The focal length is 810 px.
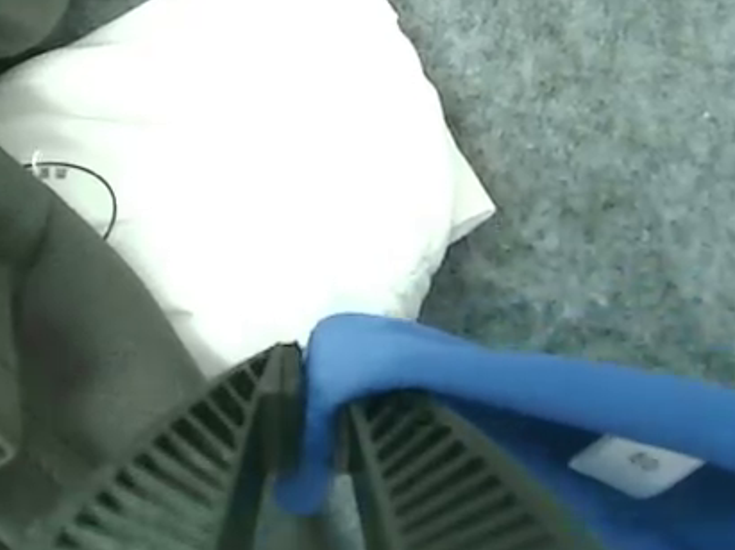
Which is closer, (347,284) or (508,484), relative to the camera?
(508,484)

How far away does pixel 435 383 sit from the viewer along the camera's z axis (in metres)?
0.117

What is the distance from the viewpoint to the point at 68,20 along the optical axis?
0.513 ft

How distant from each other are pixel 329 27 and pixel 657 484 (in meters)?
0.096

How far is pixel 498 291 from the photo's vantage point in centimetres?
15.7

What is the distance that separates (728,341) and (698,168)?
34 millimetres

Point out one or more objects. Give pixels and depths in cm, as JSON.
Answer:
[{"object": "folded white shirt", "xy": [235, 161], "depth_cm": 14.3}]

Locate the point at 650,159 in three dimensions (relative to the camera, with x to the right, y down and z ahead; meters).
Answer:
(0.056, -0.023, 0.159)

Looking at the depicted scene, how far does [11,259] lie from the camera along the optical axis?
0.396 ft

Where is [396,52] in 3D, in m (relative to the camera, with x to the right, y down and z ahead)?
(0.005, -0.040, 0.145)

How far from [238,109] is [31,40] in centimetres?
3.6

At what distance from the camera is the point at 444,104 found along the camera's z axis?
159mm

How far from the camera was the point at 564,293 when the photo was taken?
0.158m

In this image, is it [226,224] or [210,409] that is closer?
[210,409]

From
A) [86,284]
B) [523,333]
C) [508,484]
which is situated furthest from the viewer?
[523,333]

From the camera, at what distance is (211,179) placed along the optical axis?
0.470 feet

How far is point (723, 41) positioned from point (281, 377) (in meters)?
0.113

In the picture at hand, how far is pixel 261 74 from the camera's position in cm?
14.5
